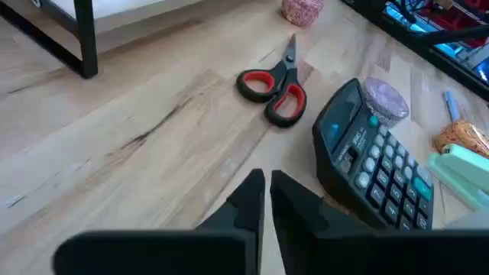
Q1. Tell me the sideways distance I'd have to cover to line up with the mint-green stapler. Round it.
A1. right 25 cm

Q2. Question for the scene: gripper goes 30 cm ahead in its facing direction — is the mint-green stapler still beyond it? Reply YES or NO.
A2. NO

